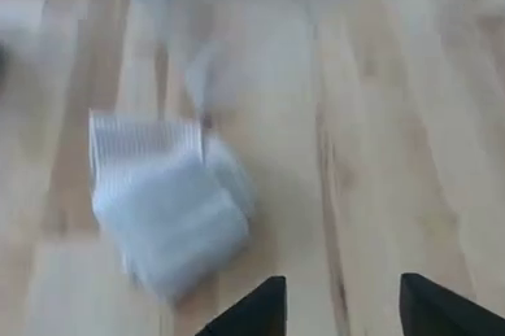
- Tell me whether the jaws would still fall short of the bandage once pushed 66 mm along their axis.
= Yes
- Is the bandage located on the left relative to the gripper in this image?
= Yes
